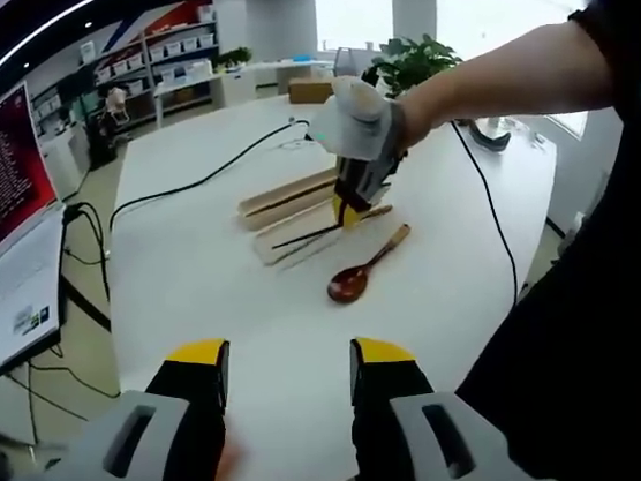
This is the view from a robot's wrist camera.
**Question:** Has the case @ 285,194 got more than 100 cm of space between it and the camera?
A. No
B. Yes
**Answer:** A

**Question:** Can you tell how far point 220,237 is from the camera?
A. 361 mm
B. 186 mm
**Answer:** A

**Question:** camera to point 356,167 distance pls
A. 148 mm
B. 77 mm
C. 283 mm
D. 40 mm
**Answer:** C

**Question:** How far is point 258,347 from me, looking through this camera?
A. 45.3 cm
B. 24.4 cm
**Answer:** B

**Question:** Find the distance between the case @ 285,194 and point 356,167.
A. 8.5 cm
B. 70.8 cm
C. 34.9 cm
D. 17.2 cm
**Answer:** D

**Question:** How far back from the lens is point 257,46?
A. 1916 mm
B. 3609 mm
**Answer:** B

